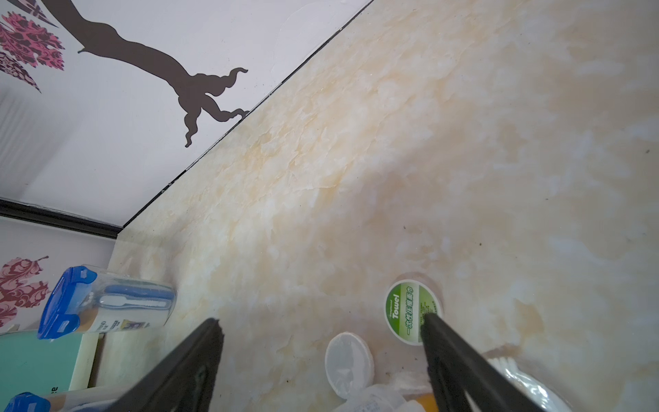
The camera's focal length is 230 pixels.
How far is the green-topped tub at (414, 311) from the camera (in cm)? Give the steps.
Physical size ≈ 4.7 cm
Edge pixels: (394, 333), (425, 285)
Size in pixels = √((425 − 394)² + (333 − 285)²) = 57 px
Distance from the camera = focal length × physical size / size in pixels = 230 × 4.7 / 57 = 19.0 cm
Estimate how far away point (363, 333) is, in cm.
21.8
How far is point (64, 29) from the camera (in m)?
0.381
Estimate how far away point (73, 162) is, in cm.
56.4
